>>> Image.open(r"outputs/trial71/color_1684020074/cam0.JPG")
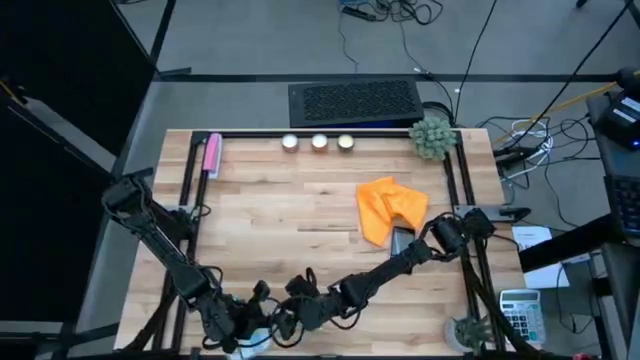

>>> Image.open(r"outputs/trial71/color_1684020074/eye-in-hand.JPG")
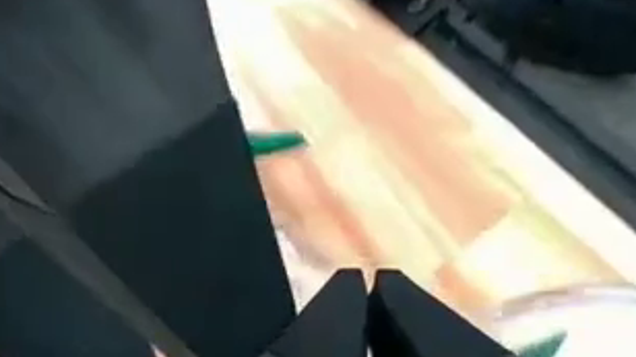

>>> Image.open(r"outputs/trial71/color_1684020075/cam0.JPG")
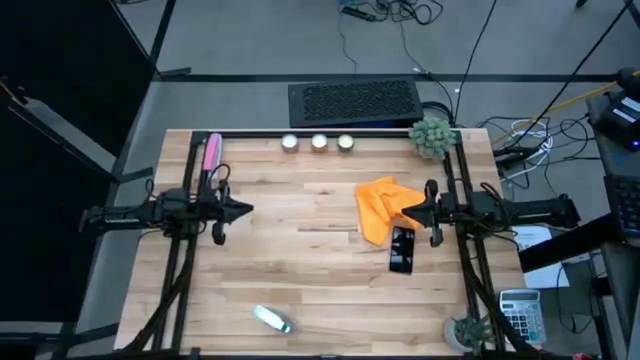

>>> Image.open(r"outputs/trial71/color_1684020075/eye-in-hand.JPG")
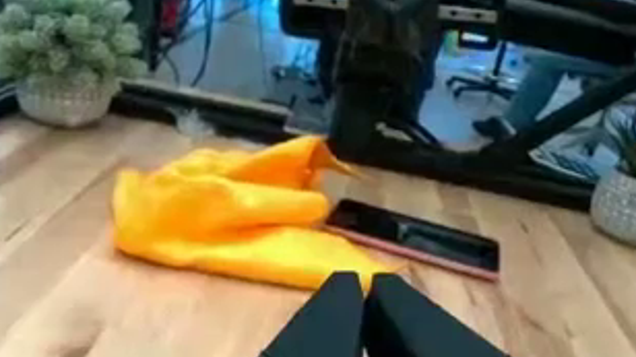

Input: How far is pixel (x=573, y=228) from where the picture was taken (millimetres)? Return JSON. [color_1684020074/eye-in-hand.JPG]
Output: {"result_mm": 208}
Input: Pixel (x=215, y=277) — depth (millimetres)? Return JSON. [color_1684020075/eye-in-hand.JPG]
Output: {"result_mm": 473}
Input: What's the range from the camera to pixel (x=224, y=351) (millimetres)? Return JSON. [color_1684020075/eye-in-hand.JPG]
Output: {"result_mm": 393}
